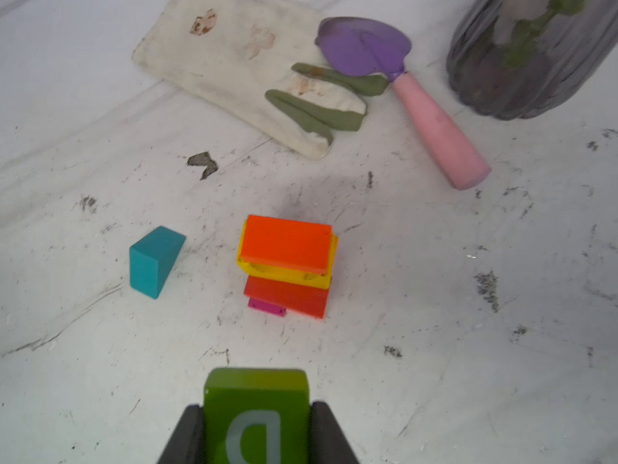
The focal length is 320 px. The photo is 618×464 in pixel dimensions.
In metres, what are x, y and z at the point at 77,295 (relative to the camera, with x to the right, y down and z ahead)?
(-0.212, 0.055, 0.259)

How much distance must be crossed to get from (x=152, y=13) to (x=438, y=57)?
314 mm

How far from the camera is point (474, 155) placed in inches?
10.62

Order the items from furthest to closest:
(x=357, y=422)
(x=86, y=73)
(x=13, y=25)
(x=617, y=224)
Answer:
1. (x=13, y=25)
2. (x=86, y=73)
3. (x=617, y=224)
4. (x=357, y=422)

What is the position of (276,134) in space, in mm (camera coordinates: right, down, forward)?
(-33, -85, 296)

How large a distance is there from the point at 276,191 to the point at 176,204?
0.312 feet

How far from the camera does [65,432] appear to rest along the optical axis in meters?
0.227

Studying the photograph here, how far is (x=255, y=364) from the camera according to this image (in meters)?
0.246

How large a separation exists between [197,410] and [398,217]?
9.03 inches

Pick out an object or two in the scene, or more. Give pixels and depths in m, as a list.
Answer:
- tower (286,262): 0.183 m
- pink handle (435,129): 0.275 m
- green block (256,437): 0.085 m
- teal house-shaped block (154,266): 0.242 m
- soiled white glove (237,60): 0.318 m

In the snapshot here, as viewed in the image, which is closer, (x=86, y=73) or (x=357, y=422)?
(x=357, y=422)

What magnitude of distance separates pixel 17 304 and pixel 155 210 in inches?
6.03

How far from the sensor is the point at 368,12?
1.127ft

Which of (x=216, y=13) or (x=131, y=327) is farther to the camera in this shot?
(x=216, y=13)

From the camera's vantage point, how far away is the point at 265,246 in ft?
0.608

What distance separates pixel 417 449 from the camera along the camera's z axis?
23.3 centimetres

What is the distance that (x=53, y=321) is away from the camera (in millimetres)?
252

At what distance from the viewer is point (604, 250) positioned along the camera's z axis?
276 mm
